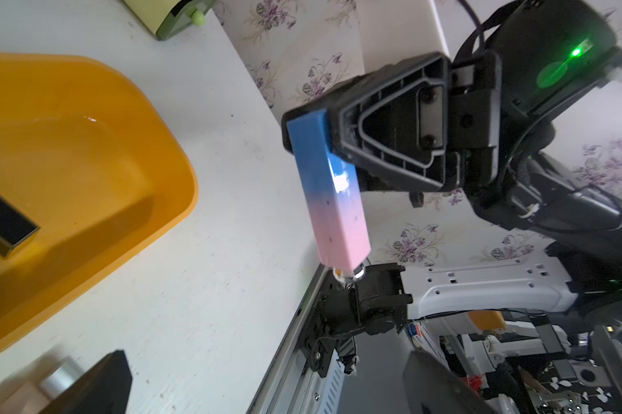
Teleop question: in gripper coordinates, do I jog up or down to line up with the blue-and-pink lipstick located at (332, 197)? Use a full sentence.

In the gripper's frame, the vertical direction toward the blue-and-pink lipstick located at (332, 197) is up.

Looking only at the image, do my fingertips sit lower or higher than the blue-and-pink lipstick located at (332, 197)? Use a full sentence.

In the image, the fingertips appear lower than the blue-and-pink lipstick located at (332, 197).

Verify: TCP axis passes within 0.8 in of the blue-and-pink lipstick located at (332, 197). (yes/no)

no

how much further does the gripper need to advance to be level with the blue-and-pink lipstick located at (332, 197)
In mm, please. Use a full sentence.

To be level with the blue-and-pink lipstick located at (332, 197), the gripper must still advance 48 mm.

